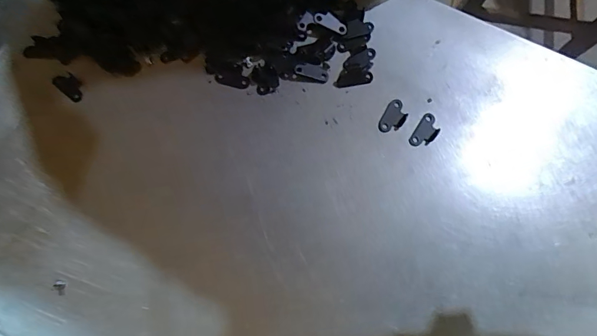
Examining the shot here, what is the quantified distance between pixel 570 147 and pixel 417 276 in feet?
0.524

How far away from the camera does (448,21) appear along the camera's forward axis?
344 mm

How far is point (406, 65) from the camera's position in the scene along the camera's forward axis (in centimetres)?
33.6

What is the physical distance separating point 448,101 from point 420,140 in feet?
0.136

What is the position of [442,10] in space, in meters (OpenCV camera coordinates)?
(0.124, -0.135, 0.347)

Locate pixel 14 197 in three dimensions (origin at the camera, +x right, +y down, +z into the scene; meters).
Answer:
(-0.222, 0.023, 0.316)

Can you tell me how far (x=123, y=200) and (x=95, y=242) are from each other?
0.038 metres

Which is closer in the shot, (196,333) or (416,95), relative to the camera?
(196,333)

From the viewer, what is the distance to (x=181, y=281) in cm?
30.0

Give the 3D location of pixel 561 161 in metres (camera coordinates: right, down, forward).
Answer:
(0.206, -0.005, 0.315)

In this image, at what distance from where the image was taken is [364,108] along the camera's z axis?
329 mm

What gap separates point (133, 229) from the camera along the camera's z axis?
1.027ft

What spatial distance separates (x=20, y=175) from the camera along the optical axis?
0.321m

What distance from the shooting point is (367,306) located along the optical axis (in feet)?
0.967

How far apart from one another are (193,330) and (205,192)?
102mm

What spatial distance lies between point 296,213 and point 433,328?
13.0cm

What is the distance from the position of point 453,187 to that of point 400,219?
4.9 cm

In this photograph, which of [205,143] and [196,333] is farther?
[205,143]

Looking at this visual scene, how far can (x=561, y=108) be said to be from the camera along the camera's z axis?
324 mm

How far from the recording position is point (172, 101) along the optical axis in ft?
1.119
